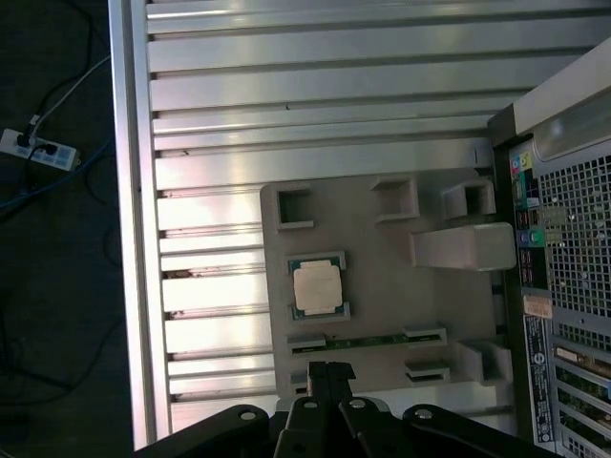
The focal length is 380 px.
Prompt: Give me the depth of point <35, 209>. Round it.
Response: 116 centimetres

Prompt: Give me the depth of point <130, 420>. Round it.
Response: 116 centimetres

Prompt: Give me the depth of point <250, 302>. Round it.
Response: 37 centimetres

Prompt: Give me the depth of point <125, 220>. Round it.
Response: 37 centimetres

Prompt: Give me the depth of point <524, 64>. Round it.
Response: 38 centimetres

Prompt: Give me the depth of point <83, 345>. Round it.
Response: 116 centimetres

